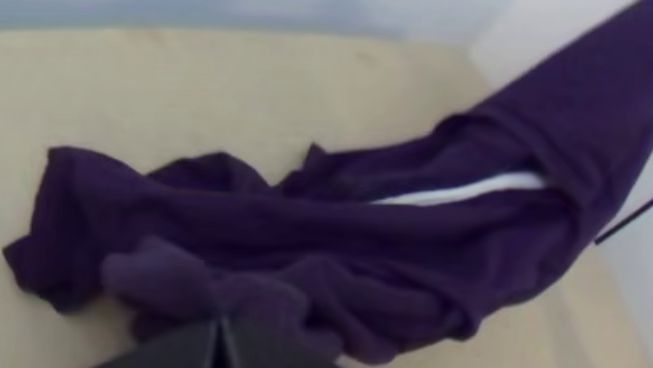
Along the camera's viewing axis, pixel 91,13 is 60.3 cm out.
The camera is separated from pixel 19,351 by 28.3 cm.
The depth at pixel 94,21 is 61.7 cm.
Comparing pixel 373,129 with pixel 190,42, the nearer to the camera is pixel 190,42.
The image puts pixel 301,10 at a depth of 82.1 cm.
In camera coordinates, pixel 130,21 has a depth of 65.2 cm.
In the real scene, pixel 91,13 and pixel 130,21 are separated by 6.0 cm, point to point.
